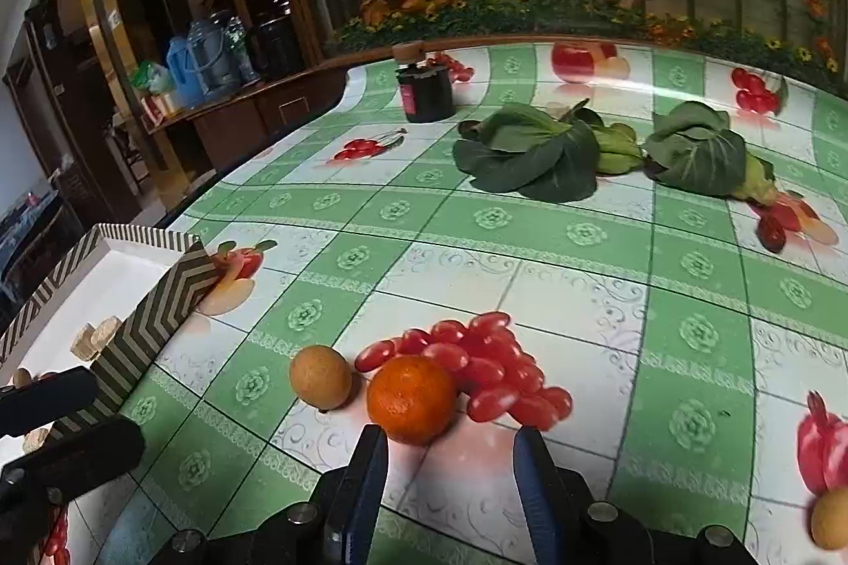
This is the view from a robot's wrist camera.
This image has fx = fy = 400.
If the photo were cut vertically halfway between the tan round fruit at (320, 376) and the dark red date, would the dark red date be on the right or left piece?
[A] left [B] right
B
With columns numbered from the right edge, is the column shift that would bring the dark red date to the centre positive or negative?
[A] negative [B] positive
B
Someone says the black jar is farther from the camera than the tan round fruit at (320, 376). Are they right?
[A] no [B] yes
B
If the black jar and the tan round fruit at (320, 376) were lined up directly in front of the lens without changing how far each is from it, which would stay fully visible, the black jar or the tan round fruit at (320, 376)?
[A] the tan round fruit [B] the black jar
A
A scan reads the image's pixels row by row starting from the bottom. Which does it reach first, the tan round fruit at (320, 376) or the black jar?
[A] the black jar [B] the tan round fruit
B
If the picture were flipped upside down, would the black jar be above the tan round fruit at (320, 376)?
[A] no [B] yes
A
